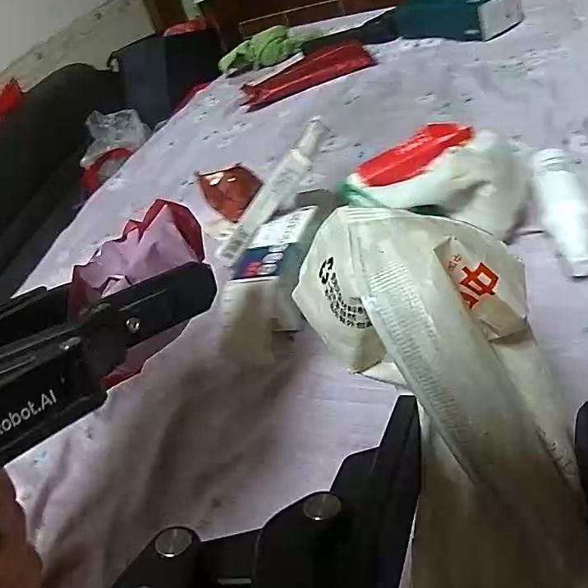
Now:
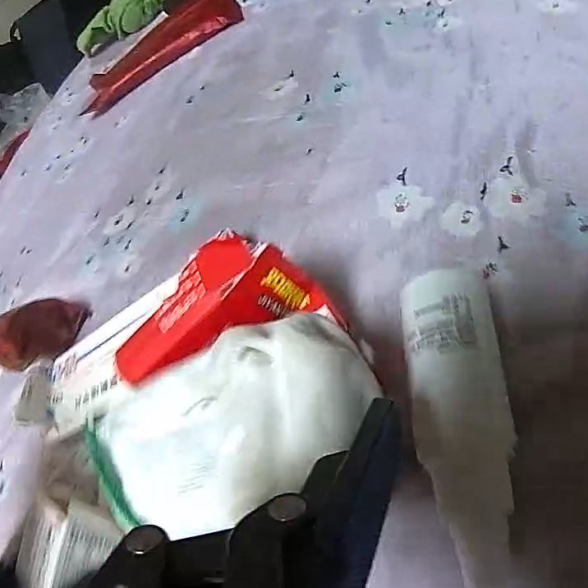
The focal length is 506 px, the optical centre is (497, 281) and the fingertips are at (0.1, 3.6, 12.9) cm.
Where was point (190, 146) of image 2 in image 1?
[356, 126]
